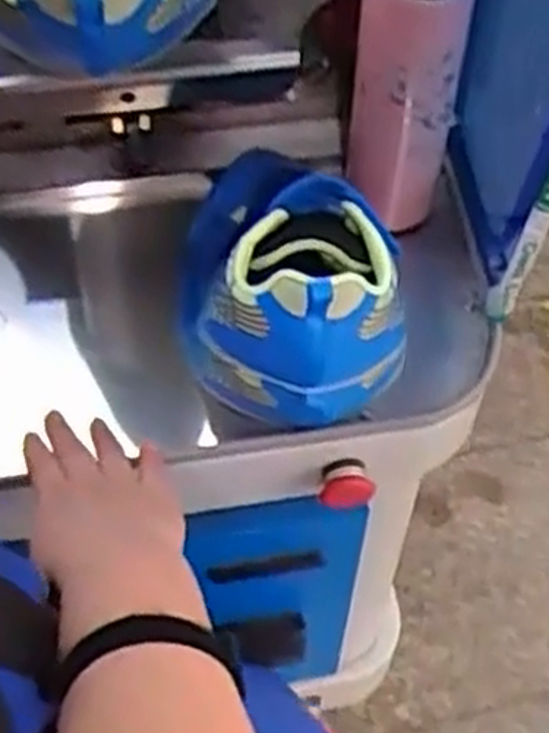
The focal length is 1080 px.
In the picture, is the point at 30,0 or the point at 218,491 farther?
the point at 218,491

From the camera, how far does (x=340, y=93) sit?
2.782 feet

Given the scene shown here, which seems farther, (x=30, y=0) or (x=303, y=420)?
(x=303, y=420)

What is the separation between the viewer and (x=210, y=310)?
2.122ft

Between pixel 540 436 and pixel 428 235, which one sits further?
pixel 540 436

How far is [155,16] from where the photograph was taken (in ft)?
1.927

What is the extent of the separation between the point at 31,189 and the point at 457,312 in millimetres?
323

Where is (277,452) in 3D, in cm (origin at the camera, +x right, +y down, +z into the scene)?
(0.2, 5.5, 69.0)

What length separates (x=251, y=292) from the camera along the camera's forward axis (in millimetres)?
620

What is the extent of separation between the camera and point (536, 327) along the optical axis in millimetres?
1686

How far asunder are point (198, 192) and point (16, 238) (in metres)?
0.142

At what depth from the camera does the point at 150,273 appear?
84.6 centimetres

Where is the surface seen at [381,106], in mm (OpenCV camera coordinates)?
(69, -163, 707)

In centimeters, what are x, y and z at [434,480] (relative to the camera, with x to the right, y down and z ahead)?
(23.4, 16.6, 156.2)

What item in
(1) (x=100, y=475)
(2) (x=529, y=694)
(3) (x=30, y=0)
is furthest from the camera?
(2) (x=529, y=694)

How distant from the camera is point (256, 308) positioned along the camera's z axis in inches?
24.41

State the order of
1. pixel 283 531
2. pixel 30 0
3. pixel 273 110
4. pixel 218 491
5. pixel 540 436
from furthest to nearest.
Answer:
pixel 540 436 > pixel 273 110 > pixel 283 531 > pixel 218 491 > pixel 30 0

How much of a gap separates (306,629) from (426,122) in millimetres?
453

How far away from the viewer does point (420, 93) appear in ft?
2.227

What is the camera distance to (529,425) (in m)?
1.596

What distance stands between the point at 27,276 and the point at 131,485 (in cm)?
28.3

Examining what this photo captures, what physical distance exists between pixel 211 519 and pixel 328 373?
197 mm

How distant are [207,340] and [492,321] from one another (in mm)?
198
